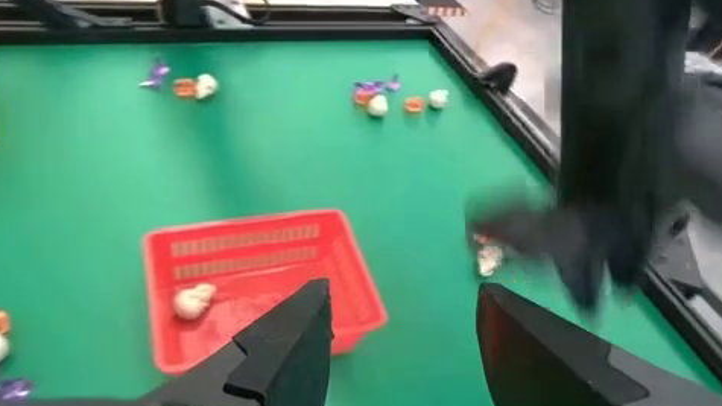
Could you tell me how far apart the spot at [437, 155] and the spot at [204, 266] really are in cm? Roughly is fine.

32 cm

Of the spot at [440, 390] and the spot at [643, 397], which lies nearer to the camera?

The spot at [643, 397]

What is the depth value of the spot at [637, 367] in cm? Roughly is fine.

6 cm

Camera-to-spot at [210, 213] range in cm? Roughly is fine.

46 cm

